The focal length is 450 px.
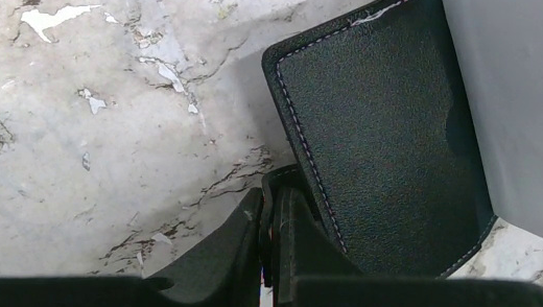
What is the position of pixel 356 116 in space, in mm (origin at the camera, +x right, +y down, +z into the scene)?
(29, -12, 151)

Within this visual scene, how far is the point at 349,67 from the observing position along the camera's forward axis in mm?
147

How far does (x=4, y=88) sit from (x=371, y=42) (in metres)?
0.112

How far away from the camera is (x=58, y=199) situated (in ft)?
0.478

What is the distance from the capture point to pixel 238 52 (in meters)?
0.147

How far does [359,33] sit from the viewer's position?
146mm

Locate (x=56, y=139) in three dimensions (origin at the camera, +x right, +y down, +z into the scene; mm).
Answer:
(-65, -4, 141)

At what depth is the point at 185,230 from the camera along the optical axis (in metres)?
0.158

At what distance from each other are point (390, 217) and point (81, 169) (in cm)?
10.6

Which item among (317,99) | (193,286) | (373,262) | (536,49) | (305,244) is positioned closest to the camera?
(193,286)

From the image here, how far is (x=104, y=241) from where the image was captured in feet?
0.501

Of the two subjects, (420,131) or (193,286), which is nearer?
(193,286)

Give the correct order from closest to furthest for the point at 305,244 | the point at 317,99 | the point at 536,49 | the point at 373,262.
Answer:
the point at 305,244, the point at 536,49, the point at 317,99, the point at 373,262

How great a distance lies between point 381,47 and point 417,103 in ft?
0.080

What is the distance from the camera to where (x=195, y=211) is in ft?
0.516

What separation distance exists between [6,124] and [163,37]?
0.172ft

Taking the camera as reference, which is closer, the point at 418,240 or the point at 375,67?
the point at 375,67

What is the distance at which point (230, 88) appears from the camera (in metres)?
0.149

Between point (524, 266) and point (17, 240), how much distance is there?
0.205 meters

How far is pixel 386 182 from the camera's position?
160 millimetres

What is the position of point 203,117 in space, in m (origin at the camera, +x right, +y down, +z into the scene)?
(-0.022, -0.012, 0.150)

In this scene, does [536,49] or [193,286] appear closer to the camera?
[193,286]
